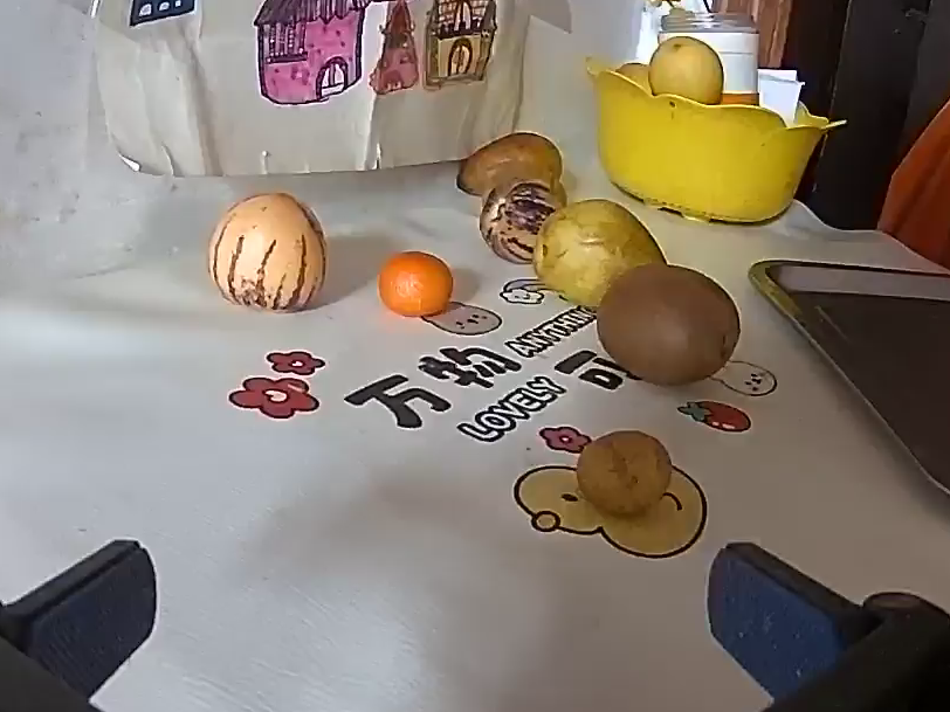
How far is the mottled dark fruit @ (667, 323) from the small orange @ (413, 285) (cm)? No need to be exact. Tell me briefly.
11 centimeters
How far is the yellow bowl @ (725, 159) from the small brown round fruit @ (628, 465) (cm)? No need to be exact. Tell me briefly.
41 centimeters
How wide is the mottled dark fruit @ (667, 323), for grasping purposes (cm)? No need to be exact. Tell me briefly.
Close to 6 centimeters.
In this picture, how far from the camera is the small brown round fruit @ (628, 465) (cm)? No need to be exact. Tell me briefly.
26 centimeters or so.
